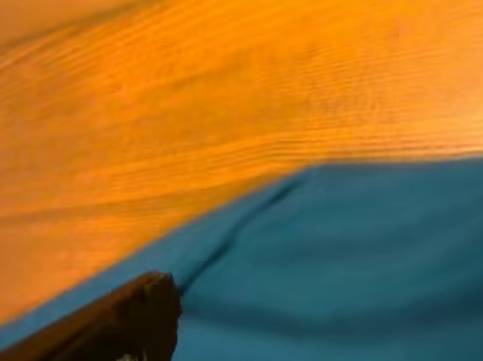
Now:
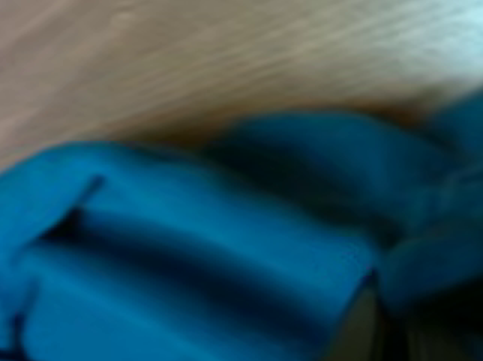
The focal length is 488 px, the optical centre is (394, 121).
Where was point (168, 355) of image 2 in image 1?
out of view
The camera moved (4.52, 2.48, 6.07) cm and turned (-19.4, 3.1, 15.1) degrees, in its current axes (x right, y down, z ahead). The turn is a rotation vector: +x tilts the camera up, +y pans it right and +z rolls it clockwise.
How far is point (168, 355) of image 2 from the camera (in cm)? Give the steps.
Match in image 1: out of view, so can't triangulate
Depth by eye ≈ 29.1 cm
